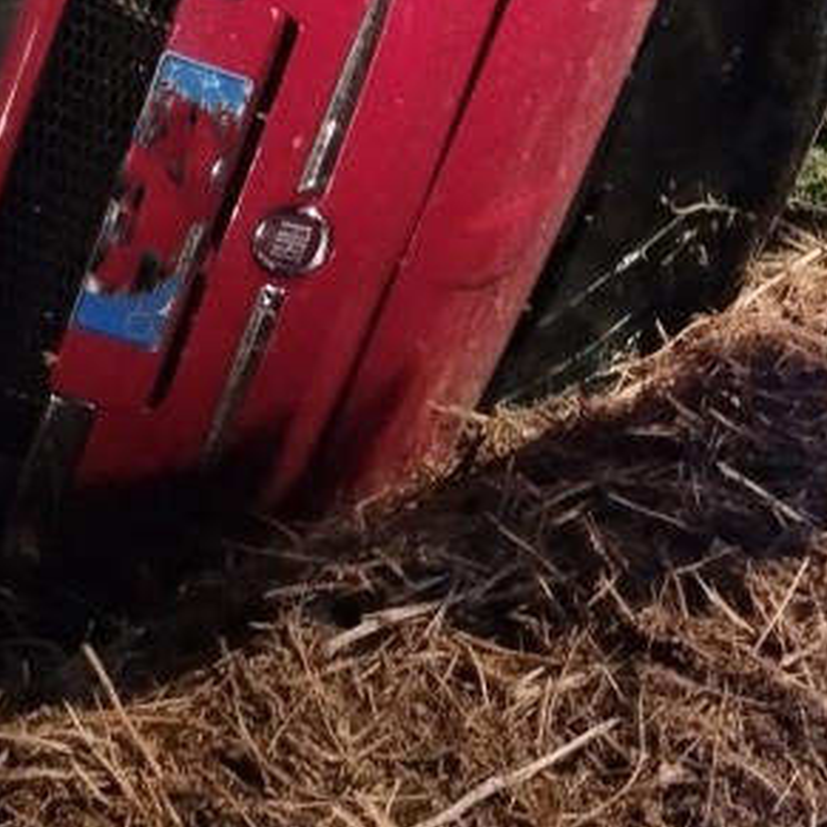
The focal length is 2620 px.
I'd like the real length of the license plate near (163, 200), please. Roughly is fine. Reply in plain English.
Approximately 0.3 meters.
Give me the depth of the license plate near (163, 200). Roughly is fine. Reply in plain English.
About 2.7 meters.
